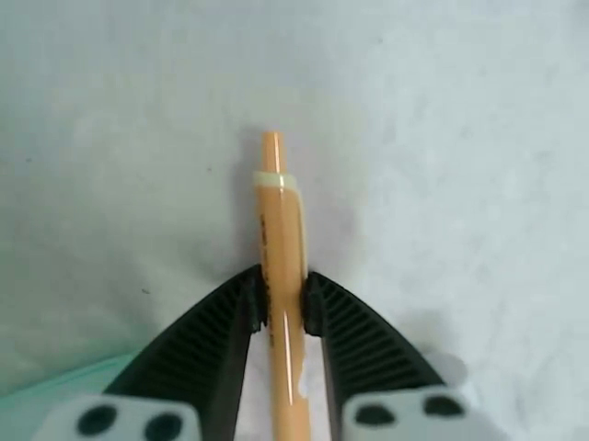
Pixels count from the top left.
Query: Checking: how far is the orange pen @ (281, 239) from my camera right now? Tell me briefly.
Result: It's about 12.8 centimetres away.
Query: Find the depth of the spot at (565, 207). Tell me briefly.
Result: Close to 15.5 centimetres.
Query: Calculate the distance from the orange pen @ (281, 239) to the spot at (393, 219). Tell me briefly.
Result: It comes to 4.7 centimetres.
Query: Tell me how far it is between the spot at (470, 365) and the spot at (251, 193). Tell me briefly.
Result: Close to 11.4 centimetres.
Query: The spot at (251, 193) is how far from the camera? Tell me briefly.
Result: It's about 14.3 centimetres away.
